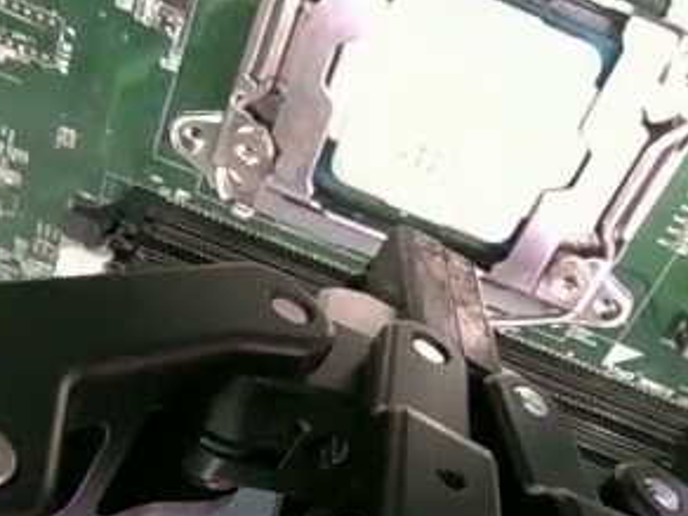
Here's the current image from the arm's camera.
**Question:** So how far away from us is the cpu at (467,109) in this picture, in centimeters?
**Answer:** 17.7 centimeters.

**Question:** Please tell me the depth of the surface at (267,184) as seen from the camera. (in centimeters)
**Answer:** 19.2 centimeters.

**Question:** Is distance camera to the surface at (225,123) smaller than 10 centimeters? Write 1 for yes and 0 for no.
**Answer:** 0

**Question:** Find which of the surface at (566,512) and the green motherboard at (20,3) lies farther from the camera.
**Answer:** The green motherboard at (20,3).

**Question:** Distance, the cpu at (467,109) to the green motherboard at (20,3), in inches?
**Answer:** 3.6 inches.

